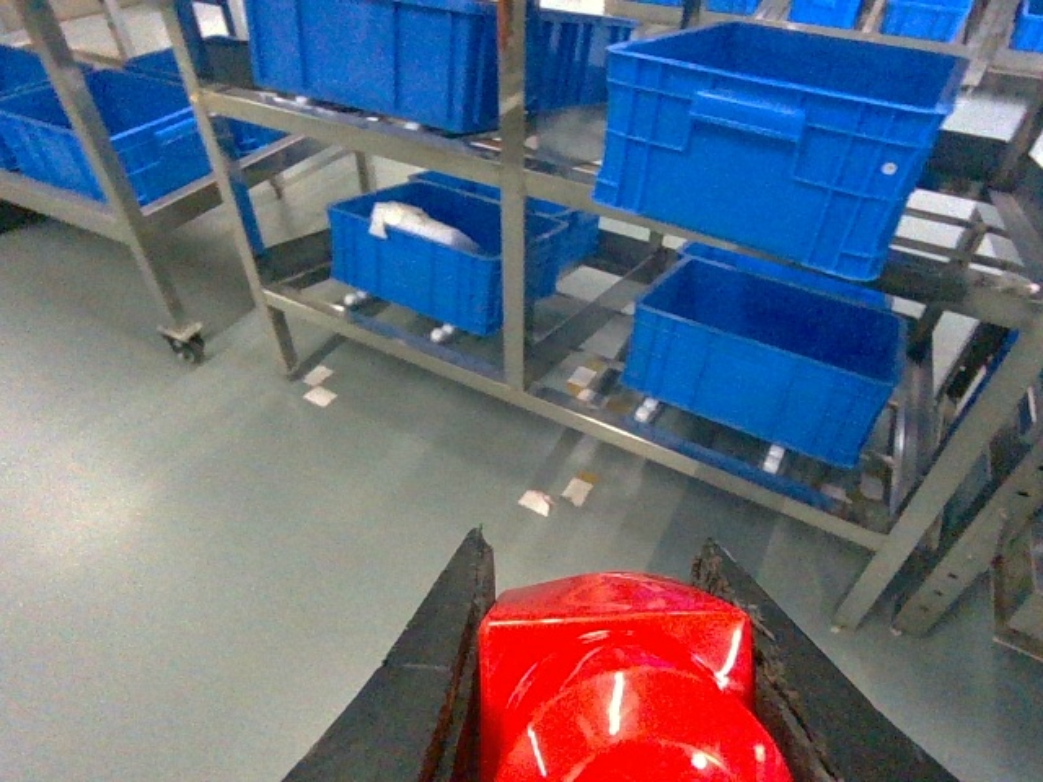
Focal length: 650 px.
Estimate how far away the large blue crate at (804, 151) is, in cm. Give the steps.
Physical size ≈ 30.4 cm
Endpoints: (609, 121), (921, 170)
Size in pixels = √((921 − 609)² + (170 − 121)²) = 316 px
Depth = focal length × physical size / size in pixels = 650 × 30.4 / 316 = 62.5 cm
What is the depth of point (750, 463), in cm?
115.6
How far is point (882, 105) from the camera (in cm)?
55.8
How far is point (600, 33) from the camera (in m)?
1.272
